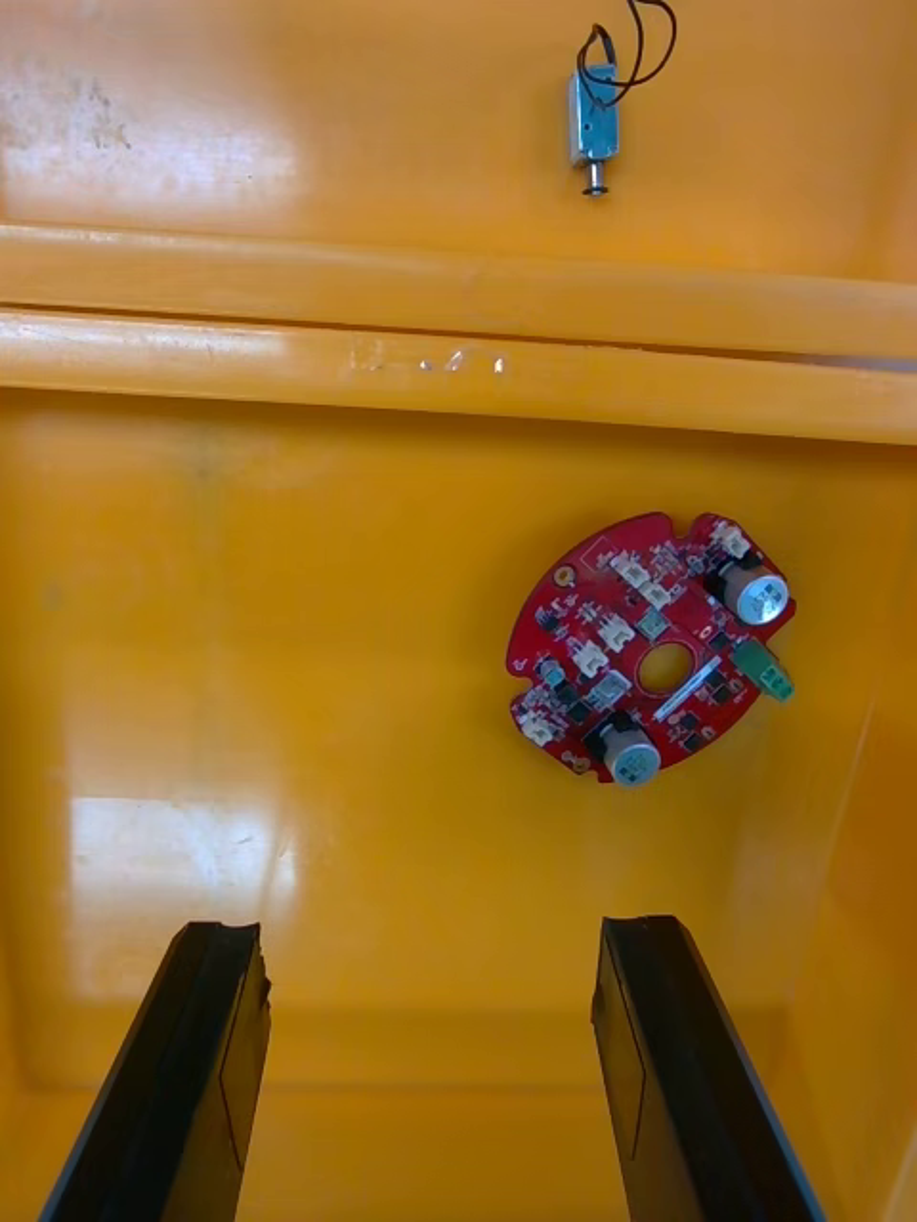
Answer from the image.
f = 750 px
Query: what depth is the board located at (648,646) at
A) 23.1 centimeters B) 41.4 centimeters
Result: A) 23.1 centimeters
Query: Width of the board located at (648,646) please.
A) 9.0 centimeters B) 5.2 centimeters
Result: A) 9.0 centimeters
